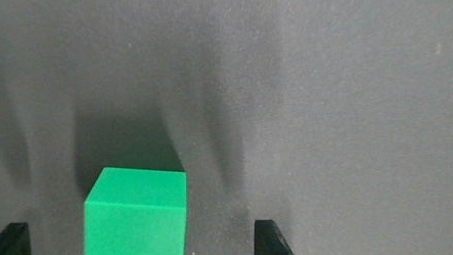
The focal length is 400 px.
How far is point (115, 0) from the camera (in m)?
0.15
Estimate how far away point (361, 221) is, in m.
0.17
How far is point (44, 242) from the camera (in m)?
0.17
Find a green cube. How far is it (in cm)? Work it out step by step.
Position in the image: (135, 207)
Edge pixels: (84, 229), (184, 235)
Apparent size = sqrt((184 - 84)**2 + (235 - 229)**2) = 100 px
Physical size ~ 3.5 cm
Depth = focal length * physical size / apparent size = 400 * 3.5 / 100 = 14.0 cm
